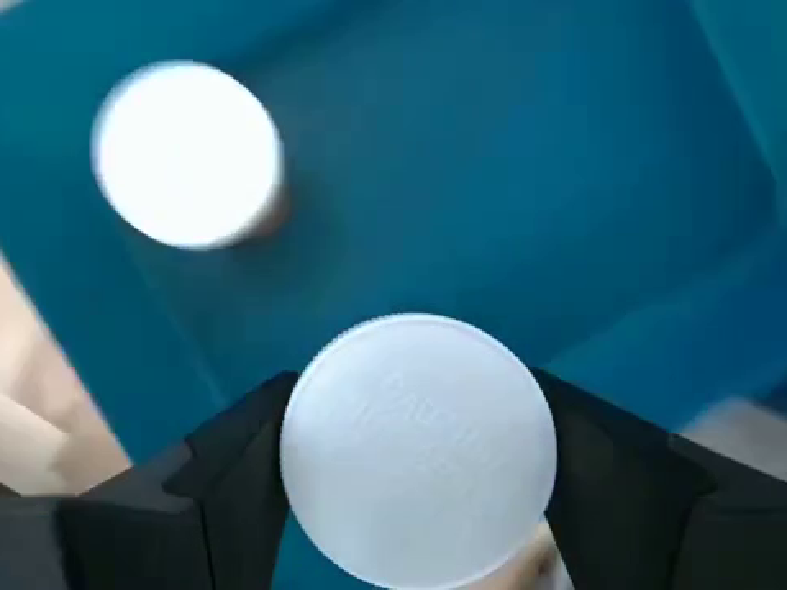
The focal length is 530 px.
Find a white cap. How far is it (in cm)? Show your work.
Position in the image: (418, 426)
Endpoints: (281, 452), (554, 452)
Size in pixels = 554 - 281 = 273 px
True size ≈ 4.4 cm
Depth = focal length * true size / size in pixels = 530 * 4.4 / 273 = 8.5 cm
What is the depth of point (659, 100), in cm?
21.2
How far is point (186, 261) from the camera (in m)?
0.208
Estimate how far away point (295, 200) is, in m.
0.207
